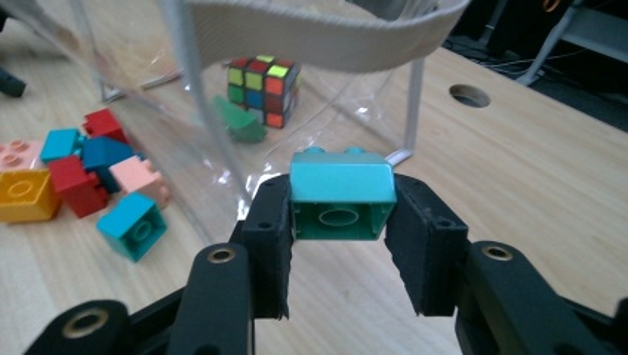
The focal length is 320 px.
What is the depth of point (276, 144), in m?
0.302
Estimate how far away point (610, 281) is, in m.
0.236
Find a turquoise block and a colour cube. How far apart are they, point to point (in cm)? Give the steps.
Turquoise block: at (132, 225), depth ≈ 19.7 cm
Colour cube: at (262, 76), depth ≈ 27.6 cm
Offset across the image ≈ 13.5 cm
Depth offset = 27.6 − 19.7 = 7.9 cm
Distance = √(offset across the image² + depth offset²) = √(13.5² + 7.9²) = 15.6 cm
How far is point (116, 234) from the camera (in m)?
0.192
